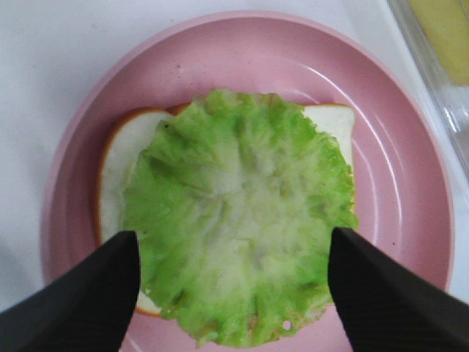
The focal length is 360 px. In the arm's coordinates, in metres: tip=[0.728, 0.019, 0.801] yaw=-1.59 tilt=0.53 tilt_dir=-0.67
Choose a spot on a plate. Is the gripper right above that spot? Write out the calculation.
Plate: at (253, 51)
Going straight down, the gripper lands at: (199, 235)
Gap right in the image ≈ 0.031 m
Gap up in the image ≈ 0.092 m
Image right, in the arm's axes = (cos(yaw), sin(yaw)) = (cos(-1.59), sin(-1.59)) = (-0.019, -1.000)
Image up, in the arm's axes = (-sin(yaw), cos(yaw)) = (1.000, -0.019)
Move = gap right × image right + gap up × image up = 0.031 × (-0.019, -1.000) + 0.092 × (1.000, -0.019) = (0.091, -0.033) m
Goal = tip + move = (0.728, 0.019) + (0.091, -0.033) = (0.819, -0.014) m
Distance to move = √(0.091² + (-0.033)²) = 0.097 m
Lined up (within 0.02 m)? 0.097 ≥ 0.02, so no
